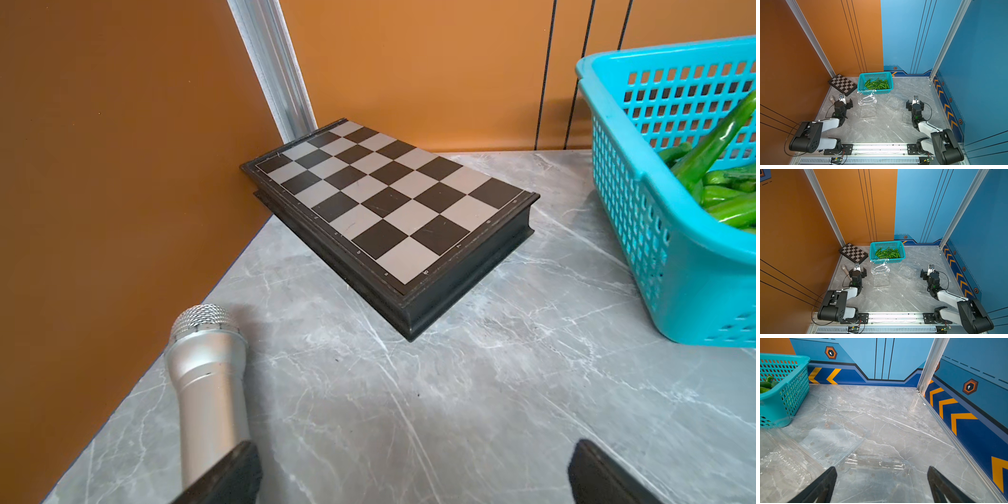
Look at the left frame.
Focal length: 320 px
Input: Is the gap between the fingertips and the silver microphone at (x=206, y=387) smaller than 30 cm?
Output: yes
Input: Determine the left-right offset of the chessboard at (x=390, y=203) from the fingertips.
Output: Close to 2.5 cm left.
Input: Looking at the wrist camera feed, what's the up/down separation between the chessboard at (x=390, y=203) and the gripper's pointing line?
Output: Roughly 1.2 cm up.
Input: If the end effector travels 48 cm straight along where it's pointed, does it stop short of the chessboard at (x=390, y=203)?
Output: no
